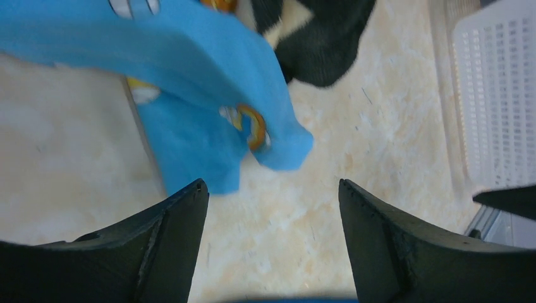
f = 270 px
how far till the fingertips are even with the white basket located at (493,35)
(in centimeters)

About 27.7 cm.

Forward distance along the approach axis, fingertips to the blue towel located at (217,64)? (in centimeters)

About 2.4 cm.

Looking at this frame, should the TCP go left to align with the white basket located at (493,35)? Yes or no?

No.

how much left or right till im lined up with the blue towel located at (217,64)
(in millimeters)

Left by 24 mm.

